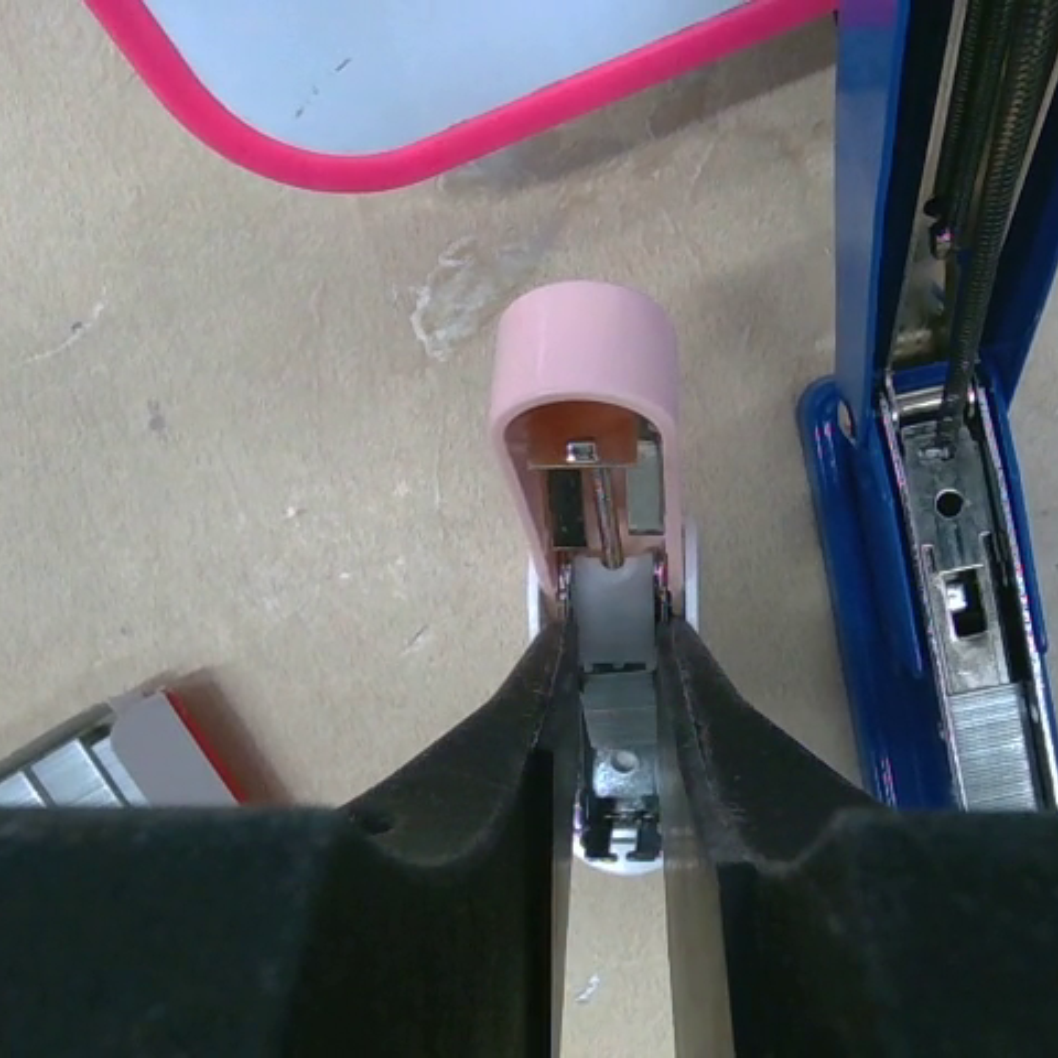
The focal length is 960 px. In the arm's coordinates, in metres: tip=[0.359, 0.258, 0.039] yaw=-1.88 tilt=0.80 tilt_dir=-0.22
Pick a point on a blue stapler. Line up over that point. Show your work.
Blue stapler: at (970, 78)
Going straight down, the gripper lands at: (620, 636)
Error right in the image ~ 0.039 m
Error up in the image ~ 0.066 m
Image right, in the arm's axes = (cos(yaw), sin(yaw)) = (cos(-1.88), sin(-1.88)) = (-0.304, -0.953)
Image up, in the arm's axes = (-sin(yaw), cos(yaw)) = (0.953, -0.304)
Move = error right * image right + error up * image up = 0.039 * (-0.304, -0.953) + 0.066 * (0.953, -0.304) = (0.051, -0.057) m
Goal = tip + move = (0.359, 0.258) + (0.051, -0.057) = (0.410, 0.201) m
Length of the move = sqrt(0.051**2 + (-0.057)**2) = 0.076 m
Lined up to begin with (within 0.02 m)? 0.076 >= 0.02, so no
